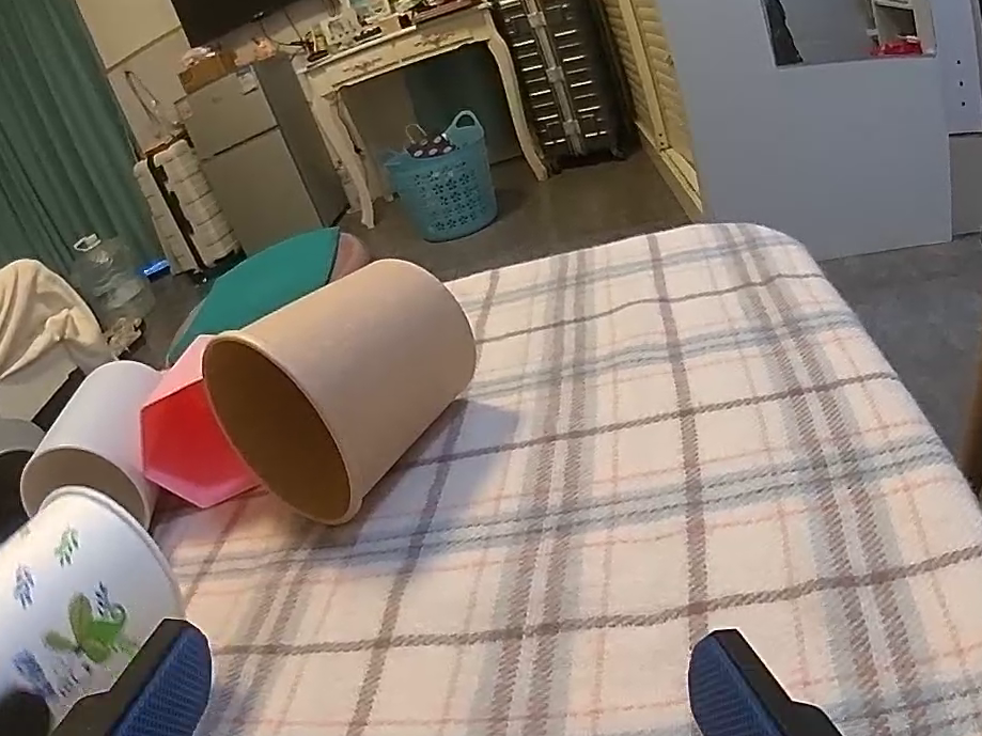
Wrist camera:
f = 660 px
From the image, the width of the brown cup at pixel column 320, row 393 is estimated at 7 centimetres.
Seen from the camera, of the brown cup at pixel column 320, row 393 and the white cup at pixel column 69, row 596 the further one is the brown cup.
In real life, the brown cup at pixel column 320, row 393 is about 12 centimetres long.
